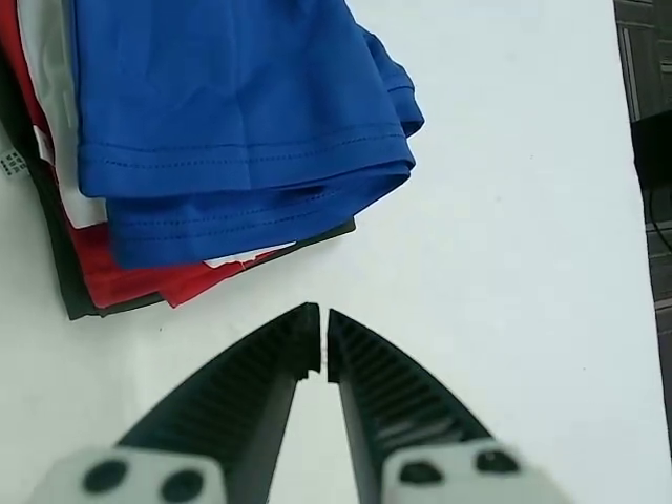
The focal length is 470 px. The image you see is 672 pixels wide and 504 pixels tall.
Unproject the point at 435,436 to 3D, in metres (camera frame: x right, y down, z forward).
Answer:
(0.016, 0.033, 0.085)

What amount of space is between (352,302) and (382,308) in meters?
0.020

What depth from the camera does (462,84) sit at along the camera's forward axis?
314 millimetres

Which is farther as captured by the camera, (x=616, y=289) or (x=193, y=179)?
(x=616, y=289)

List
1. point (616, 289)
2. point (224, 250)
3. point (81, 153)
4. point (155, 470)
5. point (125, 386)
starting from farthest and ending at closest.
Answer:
point (616, 289) > point (125, 386) > point (224, 250) > point (81, 153) > point (155, 470)

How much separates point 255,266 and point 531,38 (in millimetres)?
252

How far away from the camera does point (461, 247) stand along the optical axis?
307 mm

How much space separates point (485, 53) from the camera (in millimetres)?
321

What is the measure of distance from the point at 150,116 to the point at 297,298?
12.8 cm

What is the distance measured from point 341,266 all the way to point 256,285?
5.1cm

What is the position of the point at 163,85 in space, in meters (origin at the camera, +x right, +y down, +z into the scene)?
(-0.071, -0.065, 0.184)

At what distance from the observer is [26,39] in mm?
185

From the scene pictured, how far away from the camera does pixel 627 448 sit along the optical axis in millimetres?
347

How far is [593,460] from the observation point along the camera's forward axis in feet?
1.103

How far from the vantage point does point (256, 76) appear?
206 millimetres

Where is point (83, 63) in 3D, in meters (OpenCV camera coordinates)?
(-0.090, -0.065, 0.163)

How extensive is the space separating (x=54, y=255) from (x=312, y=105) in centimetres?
14.0

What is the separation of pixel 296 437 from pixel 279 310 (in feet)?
0.234

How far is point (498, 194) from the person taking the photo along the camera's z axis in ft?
1.047

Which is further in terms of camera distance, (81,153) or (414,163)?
(414,163)

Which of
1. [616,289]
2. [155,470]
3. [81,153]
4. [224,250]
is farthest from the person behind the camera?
[616,289]

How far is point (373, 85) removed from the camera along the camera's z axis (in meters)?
0.213

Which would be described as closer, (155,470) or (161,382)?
(155,470)
